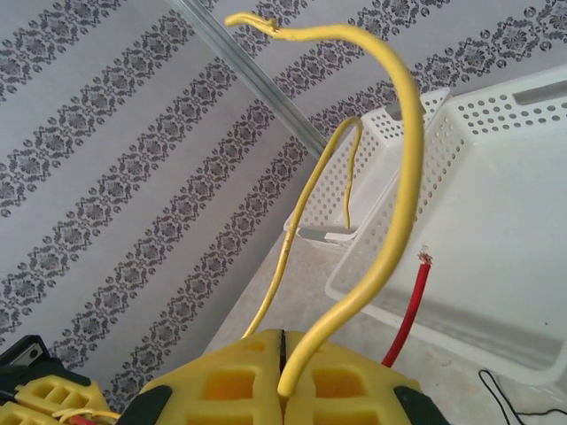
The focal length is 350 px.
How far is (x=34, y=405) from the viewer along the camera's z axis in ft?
0.658

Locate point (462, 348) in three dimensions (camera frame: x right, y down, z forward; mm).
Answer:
(133, 99, 258)

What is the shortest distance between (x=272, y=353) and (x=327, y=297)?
48.5 cm

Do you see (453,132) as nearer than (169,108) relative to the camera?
Yes

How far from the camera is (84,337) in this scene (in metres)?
0.667

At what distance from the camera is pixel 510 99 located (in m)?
0.437

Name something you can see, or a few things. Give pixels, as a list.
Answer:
- yellow cable [412, 168]

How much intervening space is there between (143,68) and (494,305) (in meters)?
0.765

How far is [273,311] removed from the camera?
0.633 m

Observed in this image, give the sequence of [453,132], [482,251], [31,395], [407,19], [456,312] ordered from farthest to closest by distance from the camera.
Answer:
[407,19]
[453,132]
[482,251]
[456,312]
[31,395]

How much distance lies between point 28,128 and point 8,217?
166 mm

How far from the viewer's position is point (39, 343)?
25.5 cm

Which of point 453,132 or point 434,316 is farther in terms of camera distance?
point 453,132

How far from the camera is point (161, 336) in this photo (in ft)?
2.428

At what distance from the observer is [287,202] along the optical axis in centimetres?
91.6

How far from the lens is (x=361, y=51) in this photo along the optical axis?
665mm

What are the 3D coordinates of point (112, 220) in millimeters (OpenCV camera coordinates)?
(-347, 9, 701)

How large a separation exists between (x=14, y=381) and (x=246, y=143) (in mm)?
712
